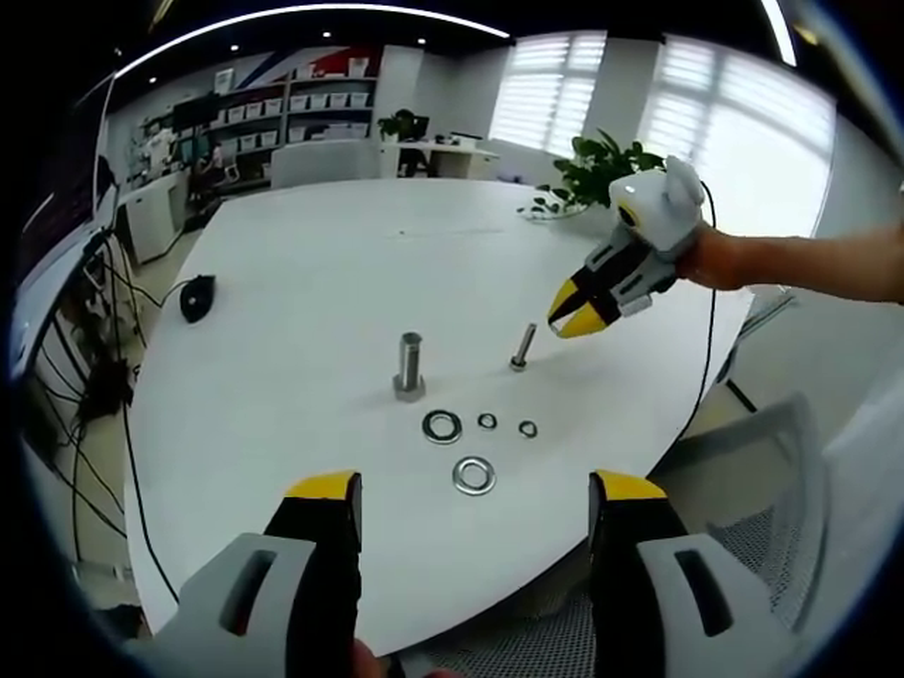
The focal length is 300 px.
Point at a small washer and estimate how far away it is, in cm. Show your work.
Position in the image: (431, 415)
Endpoints: (423, 427), (461, 427)
Size in the image = 461 - 423 = 38 px
Real size: about 3.5 cm
Depth = focal length * real size / size in the image = 300 * 3.5 / 38 = 27.6 cm
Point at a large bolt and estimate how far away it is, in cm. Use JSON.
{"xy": [410, 389], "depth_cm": 27.8}
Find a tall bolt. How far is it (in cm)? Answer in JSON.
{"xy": [516, 363], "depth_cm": 33.8}
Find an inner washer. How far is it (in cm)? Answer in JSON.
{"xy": [478, 462], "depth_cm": 24.6}
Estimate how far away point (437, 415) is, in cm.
27.4
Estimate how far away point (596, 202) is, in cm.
88.7
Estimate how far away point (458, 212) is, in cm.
75.2
